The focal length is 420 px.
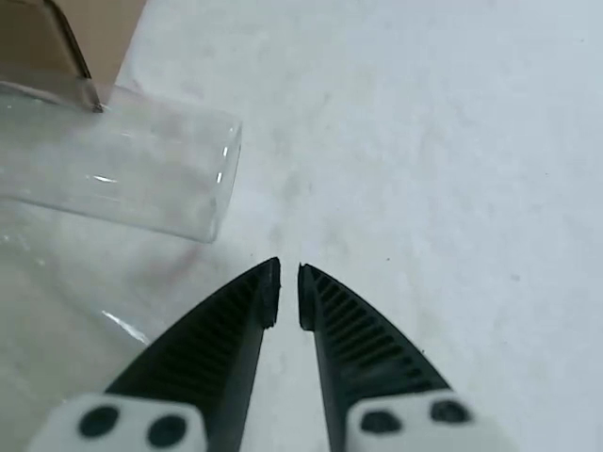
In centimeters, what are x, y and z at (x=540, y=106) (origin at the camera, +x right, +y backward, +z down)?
(13.3, -24.7, -6.9)

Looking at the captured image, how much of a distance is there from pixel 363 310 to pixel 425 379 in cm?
2.8

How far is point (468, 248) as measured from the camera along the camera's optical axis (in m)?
0.195

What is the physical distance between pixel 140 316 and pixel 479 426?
0.120m

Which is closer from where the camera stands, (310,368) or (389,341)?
(389,341)

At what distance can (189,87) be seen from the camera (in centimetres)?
18.8

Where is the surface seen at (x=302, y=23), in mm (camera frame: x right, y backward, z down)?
(-4, -213, -102)

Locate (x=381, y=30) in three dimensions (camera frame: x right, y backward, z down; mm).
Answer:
(40, -237, -109)

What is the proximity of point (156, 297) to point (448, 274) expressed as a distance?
0.402 ft

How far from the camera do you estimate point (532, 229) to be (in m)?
0.207

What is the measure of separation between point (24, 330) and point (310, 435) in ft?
0.347

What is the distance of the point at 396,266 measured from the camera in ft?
0.605

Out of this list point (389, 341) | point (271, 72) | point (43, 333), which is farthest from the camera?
point (271, 72)

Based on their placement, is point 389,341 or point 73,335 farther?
point 73,335

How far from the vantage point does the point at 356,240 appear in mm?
184

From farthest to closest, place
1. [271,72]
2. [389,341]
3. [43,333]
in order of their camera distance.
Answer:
[271,72] → [43,333] → [389,341]

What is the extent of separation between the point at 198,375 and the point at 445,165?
15.9cm

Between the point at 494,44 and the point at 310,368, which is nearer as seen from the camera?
the point at 310,368

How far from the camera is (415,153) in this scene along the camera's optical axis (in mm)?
205

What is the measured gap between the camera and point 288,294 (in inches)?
6.68

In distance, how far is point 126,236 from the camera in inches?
6.34

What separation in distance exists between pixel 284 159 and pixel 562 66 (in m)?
0.195

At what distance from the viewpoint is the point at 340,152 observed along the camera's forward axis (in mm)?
195
